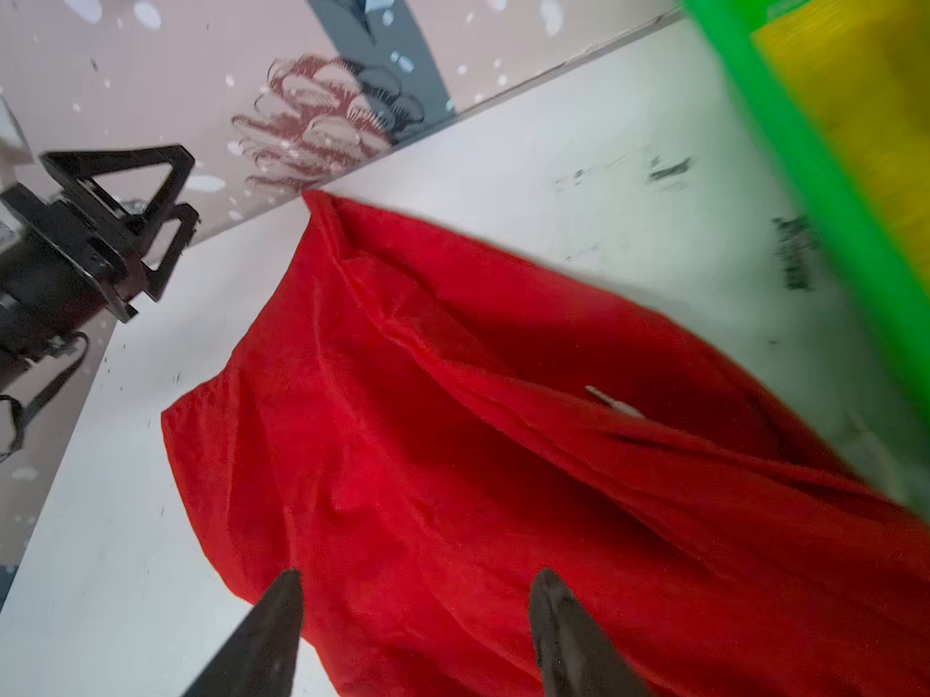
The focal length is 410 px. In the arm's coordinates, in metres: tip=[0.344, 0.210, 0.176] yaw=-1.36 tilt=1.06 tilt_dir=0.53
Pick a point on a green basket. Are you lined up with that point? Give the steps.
Green basket: at (864, 250)
Where the gripper would land if it went straight down: (561, 595)
Error right in the picture ~ 0.134 m
Error up in the picture ~ 0.093 m
Picture right, in the arm's axes = (cos(yaw), sin(yaw)) = (cos(-1.36), sin(-1.36)) = (0.209, -0.978)
Picture up, in the arm's axes = (-sin(yaw), cos(yaw)) = (0.978, 0.209)
Move = error right * picture right + error up * picture up = 0.134 * (0.209, -0.978) + 0.093 * (0.978, 0.209) = (0.119, -0.112) m
Goal = tip + move = (0.344, 0.210) + (0.119, -0.112) = (0.463, 0.098) m
Distance to move = sqrt(0.119**2 + (-0.112)**2) = 0.163 m
Lined up (within 0.02 m)? 0.163 >= 0.02, so no
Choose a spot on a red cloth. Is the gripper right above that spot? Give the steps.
Red cloth: at (397, 449)
Where the gripper would land if it went straight down: (561, 595)
Error right in the picture ~ -0.079 m
Error up in the picture ~ 0.076 m
Picture right, in the arm's axes = (cos(yaw), sin(yaw)) = (cos(-1.36), sin(-1.36)) = (0.209, -0.978)
Picture up, in the arm's axes = (-sin(yaw), cos(yaw)) = (0.978, 0.209)
Move = error right * picture right + error up * picture up = -0.079 * (0.209, -0.978) + 0.076 * (0.978, 0.209) = (0.058, 0.093) m
Goal = tip + move = (0.344, 0.210) + (0.058, 0.093) = (0.402, 0.303) m
Distance to move = sqrt(0.058**2 + 0.093**2) = 0.110 m
Lined up (within 0.02 m)? 0.110 >= 0.02, so no
